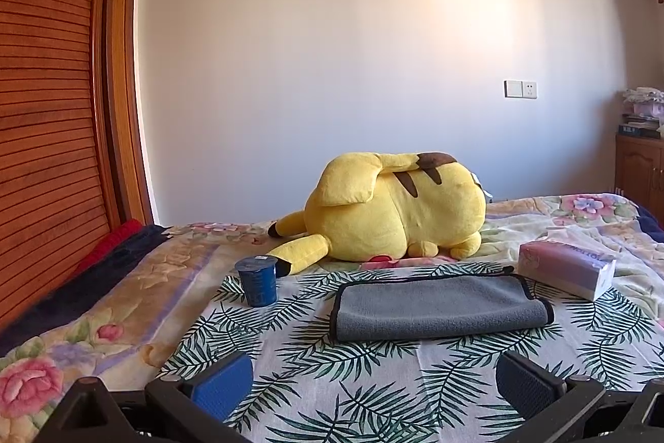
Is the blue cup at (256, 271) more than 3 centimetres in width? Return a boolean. true
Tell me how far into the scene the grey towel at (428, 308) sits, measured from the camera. around 51.4 centimetres
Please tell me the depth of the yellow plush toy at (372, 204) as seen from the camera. around 73.2 centimetres
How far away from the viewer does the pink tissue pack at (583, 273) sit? around 51.6 centimetres
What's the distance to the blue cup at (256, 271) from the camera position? around 53.9 centimetres
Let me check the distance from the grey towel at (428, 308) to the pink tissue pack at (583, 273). around 24.8 centimetres
